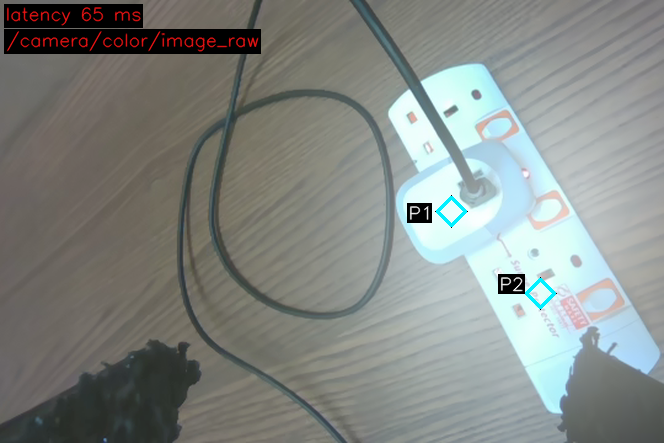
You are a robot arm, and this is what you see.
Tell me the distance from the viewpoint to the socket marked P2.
21.9 cm
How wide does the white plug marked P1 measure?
6.7 cm
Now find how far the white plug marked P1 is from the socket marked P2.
7.0 cm
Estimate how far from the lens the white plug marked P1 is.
20.5 cm
